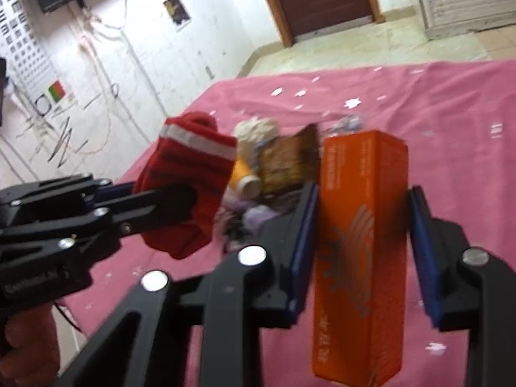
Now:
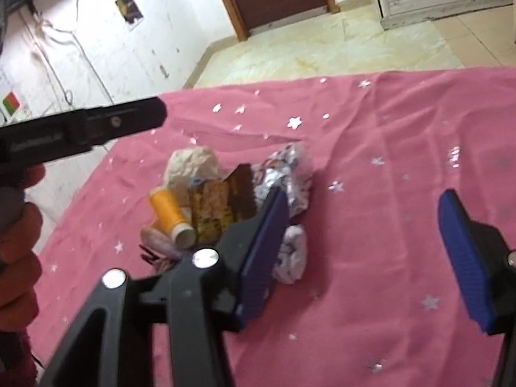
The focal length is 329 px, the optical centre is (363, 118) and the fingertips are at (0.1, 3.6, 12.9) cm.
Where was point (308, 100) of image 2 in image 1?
[364, 85]
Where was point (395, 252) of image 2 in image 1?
[444, 204]
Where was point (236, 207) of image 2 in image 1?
[306, 158]
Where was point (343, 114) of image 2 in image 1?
[397, 95]
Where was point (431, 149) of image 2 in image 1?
[475, 124]
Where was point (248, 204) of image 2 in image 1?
[316, 158]
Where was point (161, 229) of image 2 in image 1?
[226, 184]
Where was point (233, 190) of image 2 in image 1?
[304, 144]
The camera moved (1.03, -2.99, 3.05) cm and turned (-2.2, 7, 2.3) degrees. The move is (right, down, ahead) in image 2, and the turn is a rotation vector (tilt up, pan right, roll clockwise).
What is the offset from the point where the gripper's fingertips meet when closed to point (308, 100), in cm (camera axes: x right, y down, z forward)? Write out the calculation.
In image 1: (364, 85)
Lens distortion: small
Corrected for the turn = (364, 85) rotated by (2.2, -7, -2.3) degrees = (322, 73)
Parallax in y = 73 − 100 = -27 px
Pixels from centre = 73 − 118 = -45 px
Depth = (focal length × move down − pixels from centre × move ahead) / parallax = (329 × (-2.99) − (-45) × 3.05) / (-27) = (-983.71 − (-137.25)) / (-27) = -846.46 / (-27) = 31.4 cm
Right of the camera = (x − centre x) × depth / focal length = (308 − 363) × 31.4 / 329 = -5.2 cm
Down from the camera = (y − centre y) × depth / focal length = (100 − 118) × 31.4 / 329 = -1.7 cm
From the fingertips = (right, down, depth) − fingertips = (-5.2, -1.7, 31.4) − (0.1, 3.6, 12.9) = (-5.3, -5.3, 18.5) cm
Is that point where the fingertips would close? no
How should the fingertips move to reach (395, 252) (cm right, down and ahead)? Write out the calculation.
In image 1: (444, 204)
Lens distortion: small
Corrected for the turn = (444, 204) rotated by (2.2, -7, -2.3) degrees = (405, 186)
Parallax in y = 186 − 252 = -66 px
Pixels from centre = 186 − 118 = 68 px
Depth = (focal length × move down − pixels from centre × move ahead) / parallax = (329 × (-2.99) − 68 × 3.05) / (-66) = (-983.71 − 207.4) / (-66) = -1191.11 / (-66) = 18.0 cm
Right of the camera ≈ 1.9 cm
Down from the camera ≈ 7.8 cm
From the fingertips = (right, down, depth) − fingertips = (1.9, 7.8, 18.0) − (0.1, 3.6, 12.9) = (1.8, 4.2, 5.1) cm
Is that point where the fingertips would close? no
